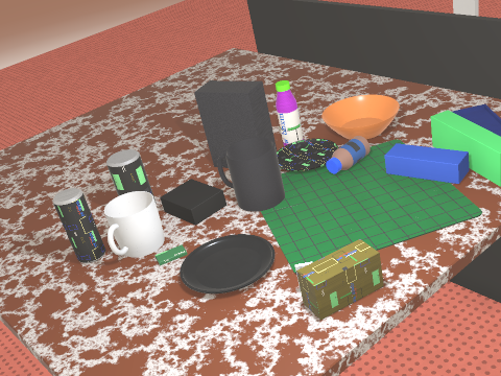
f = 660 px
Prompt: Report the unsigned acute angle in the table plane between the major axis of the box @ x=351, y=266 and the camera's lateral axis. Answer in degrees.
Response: 27

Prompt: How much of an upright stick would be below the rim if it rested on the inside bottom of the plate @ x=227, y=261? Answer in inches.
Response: 0.5

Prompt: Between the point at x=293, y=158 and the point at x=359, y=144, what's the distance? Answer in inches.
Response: 6.1

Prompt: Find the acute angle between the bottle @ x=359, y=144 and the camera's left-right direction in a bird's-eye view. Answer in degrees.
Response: 45

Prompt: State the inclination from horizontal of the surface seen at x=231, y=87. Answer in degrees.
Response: 1

